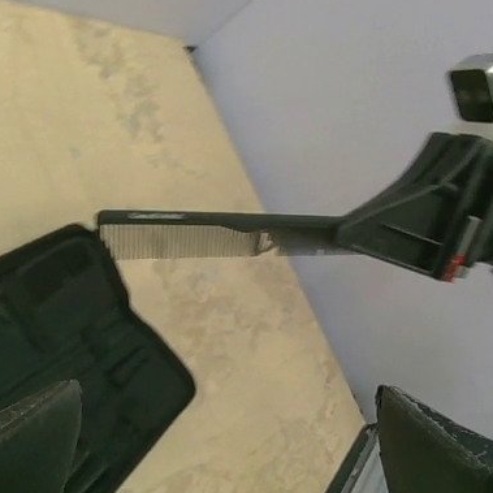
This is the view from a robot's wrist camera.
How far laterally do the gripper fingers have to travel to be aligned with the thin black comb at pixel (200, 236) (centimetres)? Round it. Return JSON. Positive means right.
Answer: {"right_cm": -2}
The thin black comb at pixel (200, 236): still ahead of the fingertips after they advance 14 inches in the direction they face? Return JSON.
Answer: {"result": false}
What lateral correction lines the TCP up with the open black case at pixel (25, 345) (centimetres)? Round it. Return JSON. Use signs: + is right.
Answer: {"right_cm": -18}
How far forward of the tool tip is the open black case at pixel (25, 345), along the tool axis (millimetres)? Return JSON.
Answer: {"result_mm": 175}
